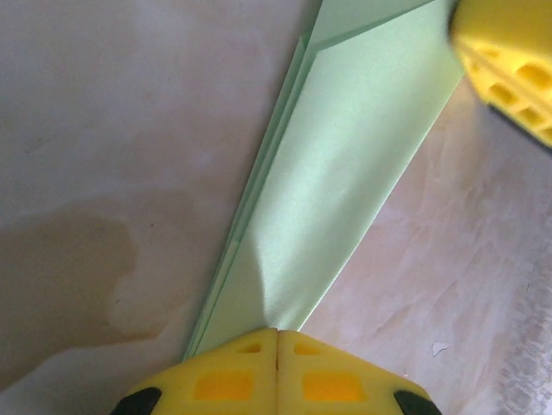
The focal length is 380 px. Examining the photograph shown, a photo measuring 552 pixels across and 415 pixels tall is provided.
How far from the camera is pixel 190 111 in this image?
0.069 metres

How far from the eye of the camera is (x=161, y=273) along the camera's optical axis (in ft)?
0.234

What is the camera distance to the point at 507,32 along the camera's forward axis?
0.329 feet

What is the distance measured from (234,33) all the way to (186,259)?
44 millimetres

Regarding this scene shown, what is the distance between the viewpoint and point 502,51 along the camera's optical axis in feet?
0.336

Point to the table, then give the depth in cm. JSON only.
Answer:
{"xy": [51, 276], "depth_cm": 5.9}

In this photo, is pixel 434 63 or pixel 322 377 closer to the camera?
pixel 322 377

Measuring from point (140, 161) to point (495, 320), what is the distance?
0.215m

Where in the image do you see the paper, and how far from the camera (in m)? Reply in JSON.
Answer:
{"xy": [342, 180], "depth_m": 0.097}

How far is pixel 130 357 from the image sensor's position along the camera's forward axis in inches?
2.78

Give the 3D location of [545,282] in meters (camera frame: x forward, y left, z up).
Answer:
(0.261, -0.189, -0.052)

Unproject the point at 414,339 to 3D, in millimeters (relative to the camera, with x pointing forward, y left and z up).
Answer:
(148, -55, -52)

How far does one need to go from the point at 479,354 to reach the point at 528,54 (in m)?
0.167

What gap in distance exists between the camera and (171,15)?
0.206 ft

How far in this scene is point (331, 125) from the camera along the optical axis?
90 mm

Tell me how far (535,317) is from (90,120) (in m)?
0.311

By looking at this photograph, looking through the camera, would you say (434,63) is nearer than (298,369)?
No

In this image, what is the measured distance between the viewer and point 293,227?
89 mm

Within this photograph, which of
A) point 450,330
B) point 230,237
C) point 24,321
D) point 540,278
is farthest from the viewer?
point 540,278
